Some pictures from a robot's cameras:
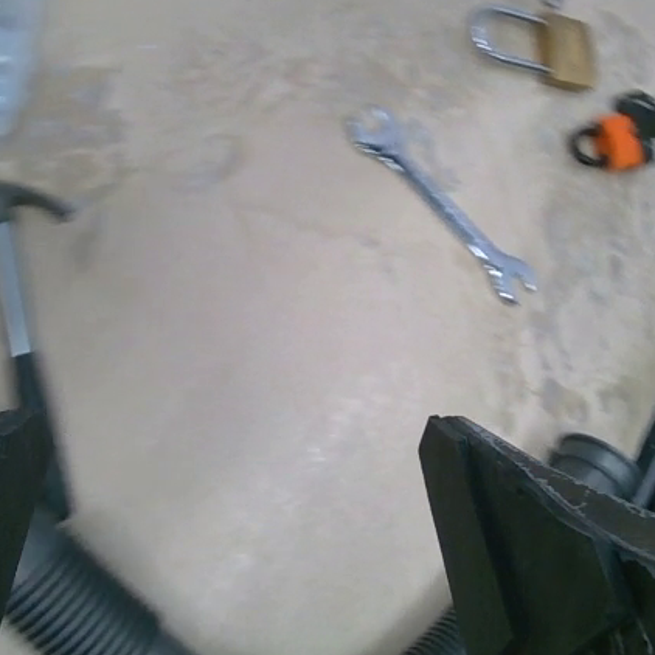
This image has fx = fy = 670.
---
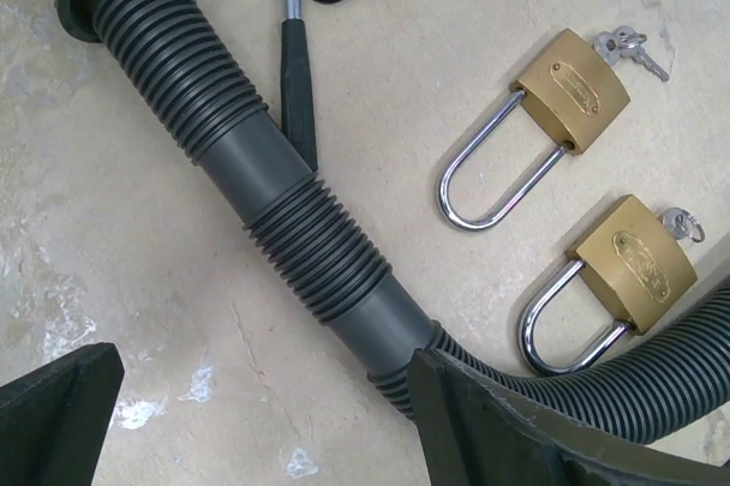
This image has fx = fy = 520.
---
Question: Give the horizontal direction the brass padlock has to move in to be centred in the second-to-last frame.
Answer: left

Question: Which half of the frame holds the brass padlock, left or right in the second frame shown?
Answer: right

